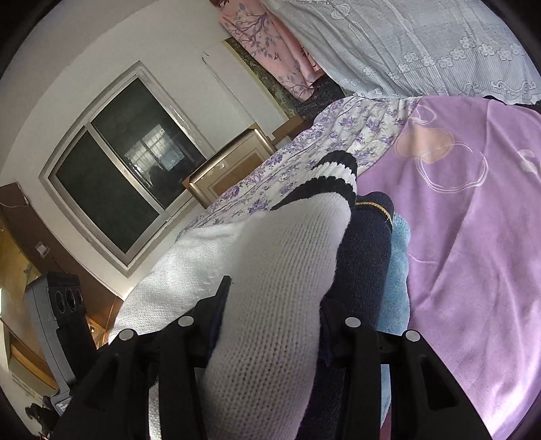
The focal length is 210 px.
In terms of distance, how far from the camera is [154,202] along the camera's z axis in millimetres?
1363

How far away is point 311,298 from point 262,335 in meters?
0.028

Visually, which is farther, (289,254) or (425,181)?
(425,181)

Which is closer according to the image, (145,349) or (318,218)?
(145,349)

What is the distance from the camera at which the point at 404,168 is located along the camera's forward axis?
12.42 inches

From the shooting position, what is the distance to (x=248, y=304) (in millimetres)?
85

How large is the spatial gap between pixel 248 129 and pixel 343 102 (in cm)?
77.6

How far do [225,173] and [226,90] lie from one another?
24.03 inches

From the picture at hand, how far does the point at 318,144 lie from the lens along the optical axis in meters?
0.635

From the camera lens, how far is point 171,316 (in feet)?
0.438

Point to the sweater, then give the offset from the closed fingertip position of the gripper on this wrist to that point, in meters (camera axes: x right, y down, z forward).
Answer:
(281, 277), offset (0.003, -0.016, -0.038)

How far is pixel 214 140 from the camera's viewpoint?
1321 millimetres

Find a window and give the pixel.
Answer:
[129,175]

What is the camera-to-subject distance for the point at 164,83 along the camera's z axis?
40.44 inches

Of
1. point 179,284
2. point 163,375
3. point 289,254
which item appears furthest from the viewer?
point 179,284

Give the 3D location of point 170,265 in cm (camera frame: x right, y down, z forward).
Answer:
(-9.7, 3.3, 18.1)

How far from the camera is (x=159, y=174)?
52.22 inches

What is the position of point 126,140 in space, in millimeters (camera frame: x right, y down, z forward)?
(-1046, -646, 1132)

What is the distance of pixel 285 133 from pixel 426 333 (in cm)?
150.6

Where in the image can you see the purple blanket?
(472, 219)
